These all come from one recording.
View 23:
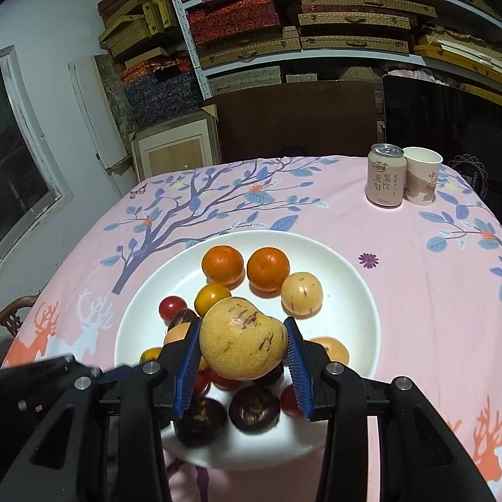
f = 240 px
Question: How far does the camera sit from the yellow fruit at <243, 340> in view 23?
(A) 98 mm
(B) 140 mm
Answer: A

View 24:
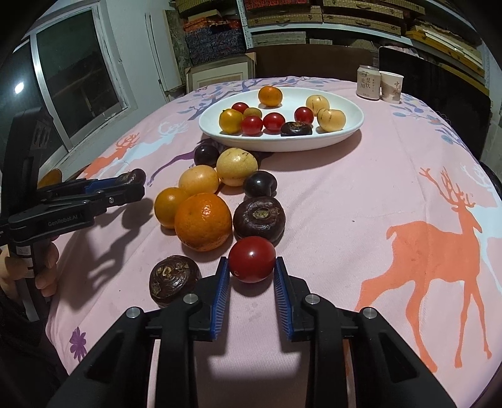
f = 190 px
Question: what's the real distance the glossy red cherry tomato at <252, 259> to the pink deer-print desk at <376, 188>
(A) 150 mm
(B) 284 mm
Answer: A

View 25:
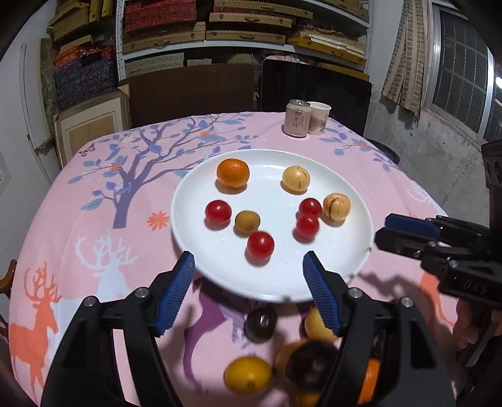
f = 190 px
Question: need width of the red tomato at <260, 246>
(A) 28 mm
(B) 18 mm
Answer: A

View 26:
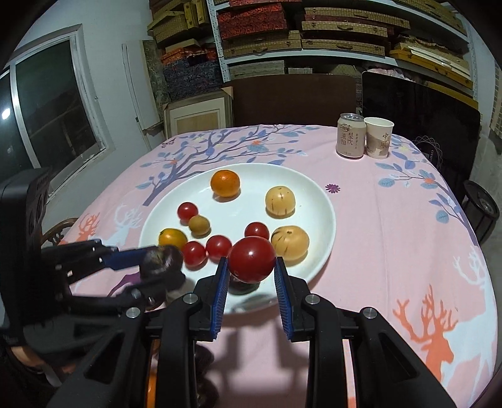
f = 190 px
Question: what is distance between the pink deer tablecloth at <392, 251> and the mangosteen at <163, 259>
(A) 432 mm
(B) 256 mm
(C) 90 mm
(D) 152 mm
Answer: B

